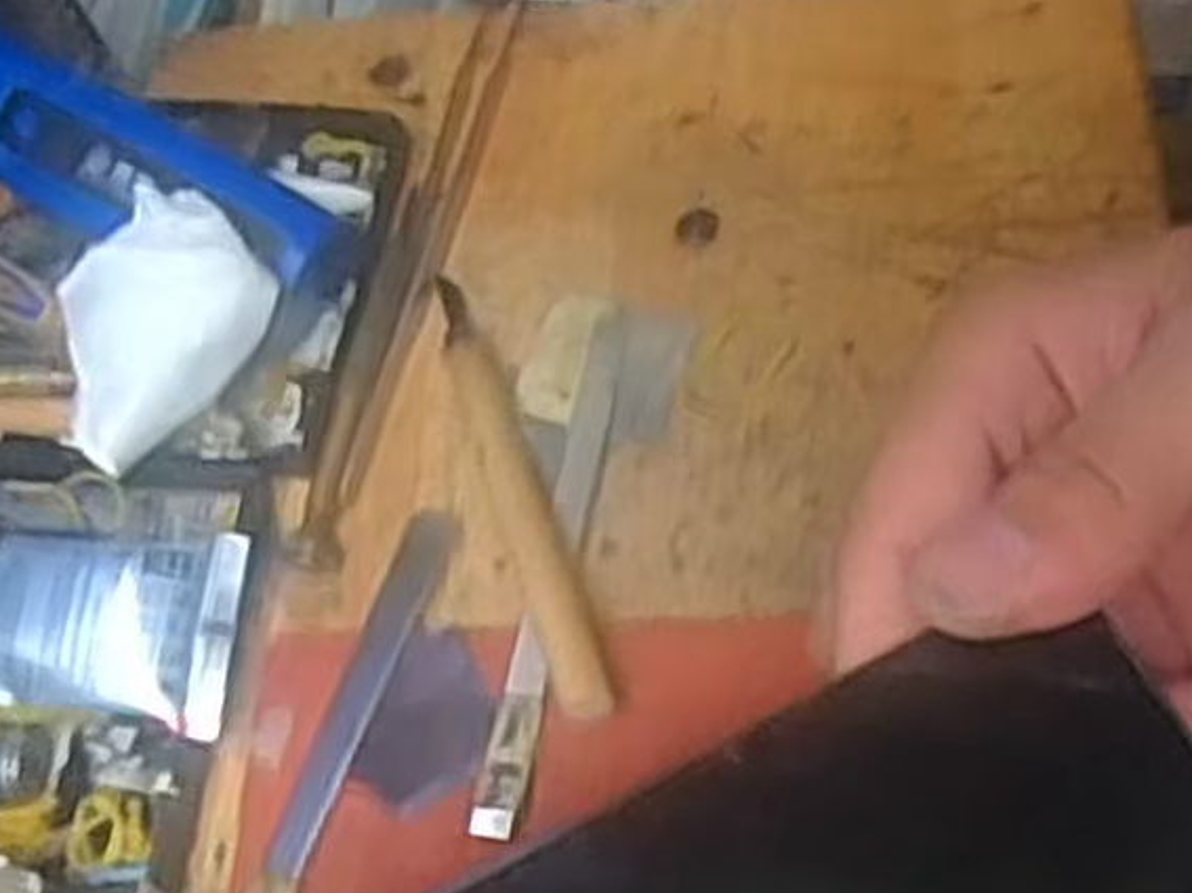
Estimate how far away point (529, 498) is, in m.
0.383
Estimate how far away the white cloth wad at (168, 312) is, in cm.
39.5
